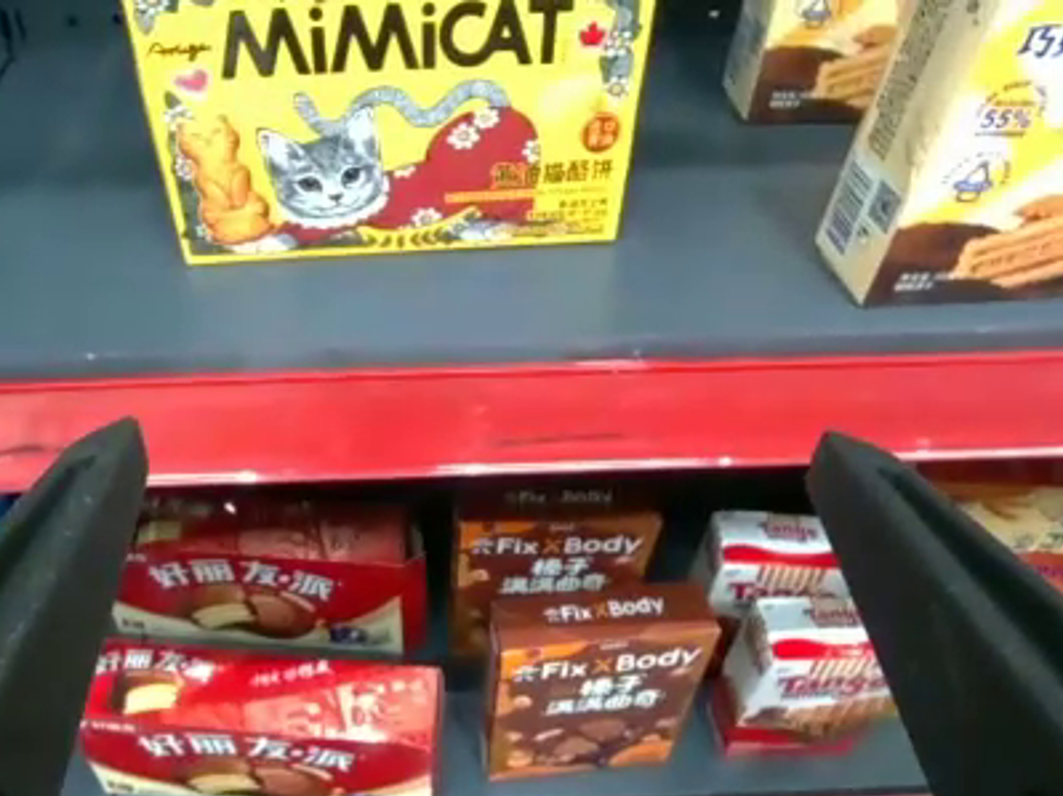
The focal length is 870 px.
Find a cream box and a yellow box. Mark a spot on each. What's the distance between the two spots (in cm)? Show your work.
Cream box: pixel (1027, 147), depth ≈ 30.2 cm
Yellow box: pixel (384, 121), depth ≈ 32.3 cm
Gap across the image ≈ 22.6 cm
Depth gap = 32.3 − 30.2 = 2.1 cm
Straight-line distance = √(gap across the image² + depth gap²) = √(22.6² + 2.1²) = 22.7 cm
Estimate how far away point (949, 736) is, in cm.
9.3
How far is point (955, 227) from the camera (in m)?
0.326
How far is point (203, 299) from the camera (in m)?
0.340
